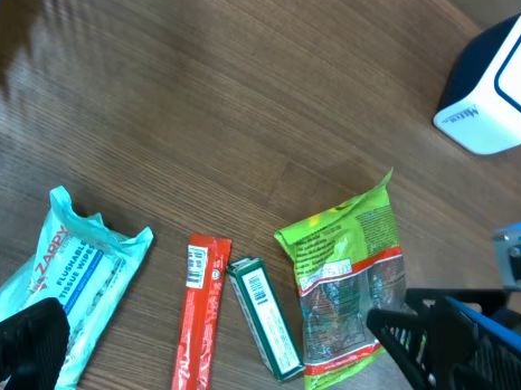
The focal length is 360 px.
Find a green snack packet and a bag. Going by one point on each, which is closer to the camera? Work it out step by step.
Green snack packet: at (341, 245), depth ≈ 30.4 cm
Bag: at (81, 268), depth ≈ 24.1 cm
Compare the depths: 24.1 < 30.4
Closer: bag
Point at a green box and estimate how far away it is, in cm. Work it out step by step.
Pixel: (278, 351)
Opposite edges: (249, 325), (282, 311)
Apparent size = √((282 − 249)² + (325 − 311)²) = 36 px
Actual size ≈ 2.7 cm
Distance from the camera = focal length × actual size ÷ apparent size = 360 × 2.7 ÷ 36 = 27.0 cm
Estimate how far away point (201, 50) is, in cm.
32.0
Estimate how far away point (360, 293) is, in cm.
30.8
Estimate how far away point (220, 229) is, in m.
0.309
